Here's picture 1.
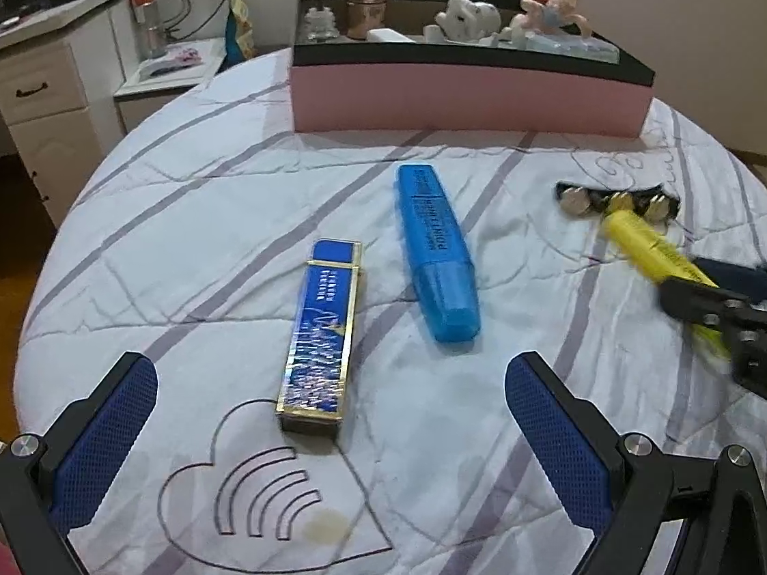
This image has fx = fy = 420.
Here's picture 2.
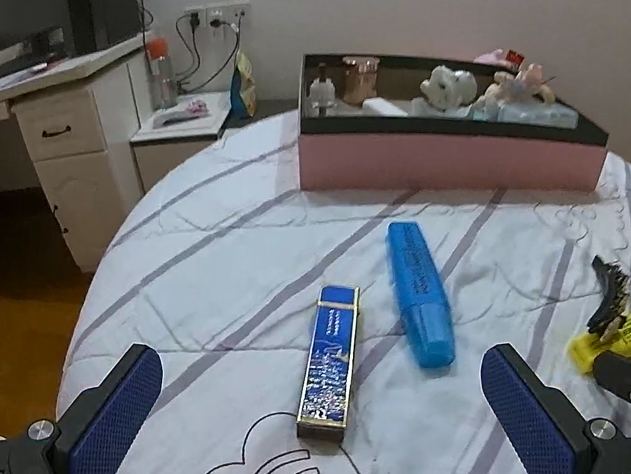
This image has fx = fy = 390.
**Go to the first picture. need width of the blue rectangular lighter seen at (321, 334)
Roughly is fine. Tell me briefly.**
The blue rectangular lighter seen at (321, 334): about 0.02 meters.

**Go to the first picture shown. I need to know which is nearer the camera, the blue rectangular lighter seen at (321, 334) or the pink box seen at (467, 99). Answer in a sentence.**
The blue rectangular lighter sits closer.

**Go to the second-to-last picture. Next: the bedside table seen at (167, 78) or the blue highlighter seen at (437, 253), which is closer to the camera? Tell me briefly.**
The blue highlighter, it seems.

